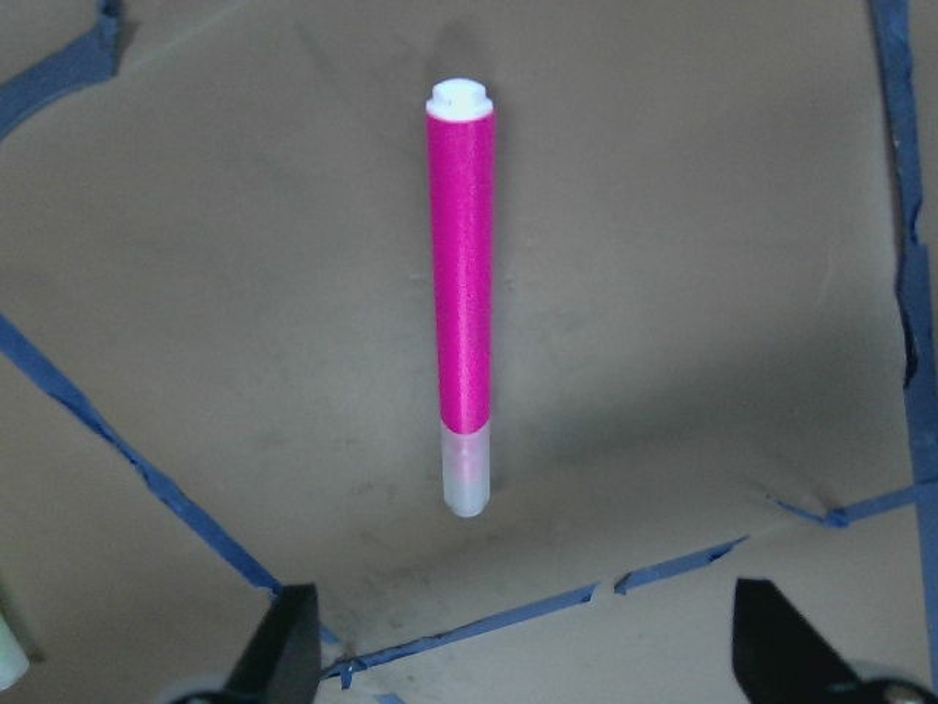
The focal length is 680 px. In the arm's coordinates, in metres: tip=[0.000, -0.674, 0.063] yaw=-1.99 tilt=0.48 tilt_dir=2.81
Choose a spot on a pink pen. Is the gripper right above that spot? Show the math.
Pink pen: pixel (460, 113)
Spot straight below the gripper: (499, 421)
Error right in the picture ≈ -0.010 m
Error up in the picture ≈ 0.101 m
Picture right, in the arm's axes = (cos(yaw), sin(yaw)) = (cos(-1.99), sin(-1.99)) = (-0.407, -0.913)
Picture up, in the arm's axes = (-sin(yaw), cos(yaw)) = (0.913, -0.407)
Move = error right × picture right + error up × picture up = -0.010 × (-0.407, -0.913) + 0.101 × (0.913, -0.407) = (0.096, -0.032) m
New position = tip + move = (0.000, -0.674) + (0.096, -0.032) = (0.096, -0.706) m
Distance to move = √(0.096² + (-0.032)²) = 0.101 m
Lined up (within 0.02 m)? 0.101 ≥ 0.02, so no
